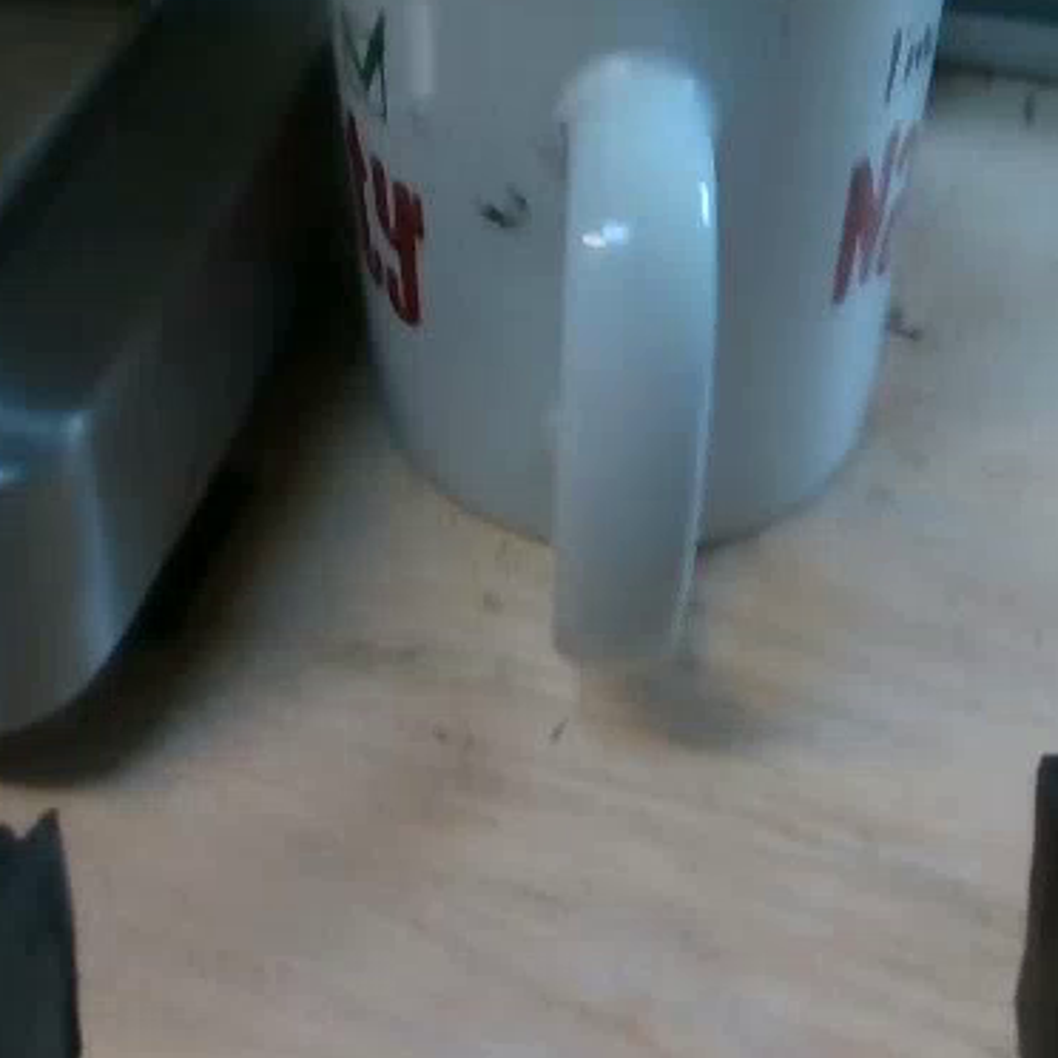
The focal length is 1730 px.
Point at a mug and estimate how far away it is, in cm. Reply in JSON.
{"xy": [624, 160], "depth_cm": 19.2}
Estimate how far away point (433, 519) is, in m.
0.265
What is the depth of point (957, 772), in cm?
23.5
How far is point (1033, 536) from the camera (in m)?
0.263
